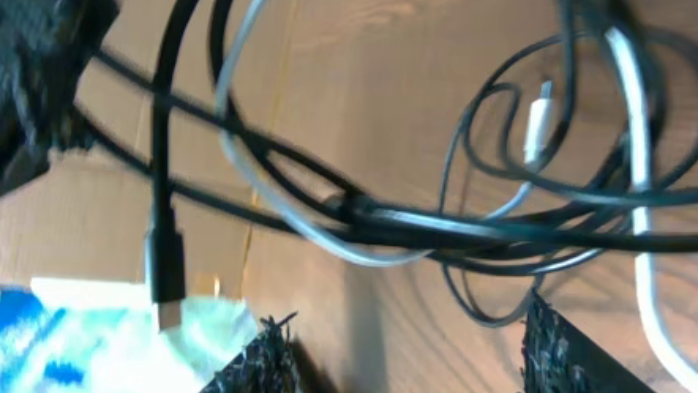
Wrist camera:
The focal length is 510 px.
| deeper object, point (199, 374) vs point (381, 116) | point (199, 374) |
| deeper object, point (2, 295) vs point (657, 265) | point (2, 295) |
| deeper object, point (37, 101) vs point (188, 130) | point (188, 130) |
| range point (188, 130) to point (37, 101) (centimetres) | 83.5 |
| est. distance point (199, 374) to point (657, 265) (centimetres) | 94.1 |
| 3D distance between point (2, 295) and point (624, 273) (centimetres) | 94.7 |
